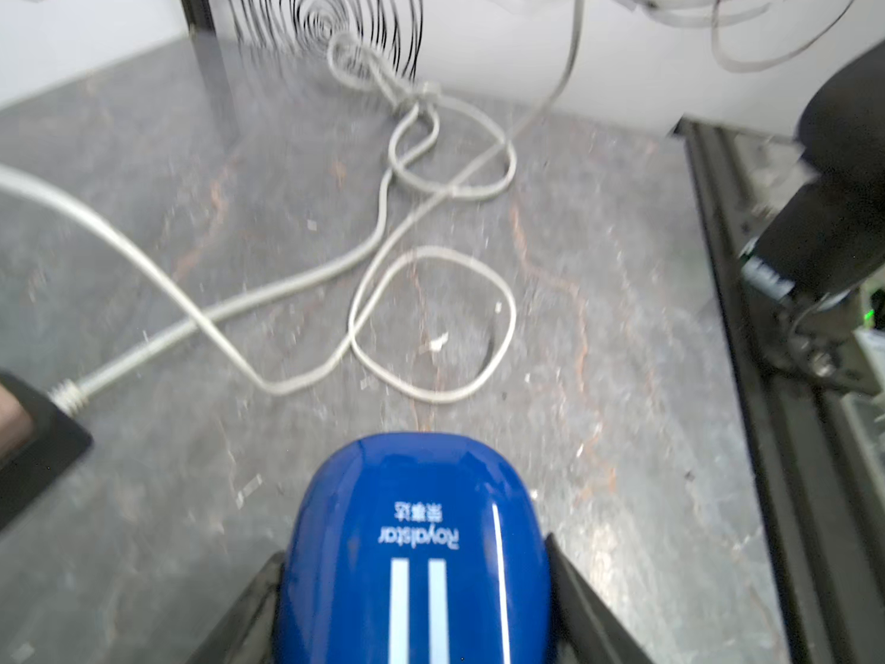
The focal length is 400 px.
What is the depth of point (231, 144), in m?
0.398
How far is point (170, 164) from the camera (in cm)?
36.7
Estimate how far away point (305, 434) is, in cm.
21.4
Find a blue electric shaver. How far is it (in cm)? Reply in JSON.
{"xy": [413, 569], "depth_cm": 7.2}
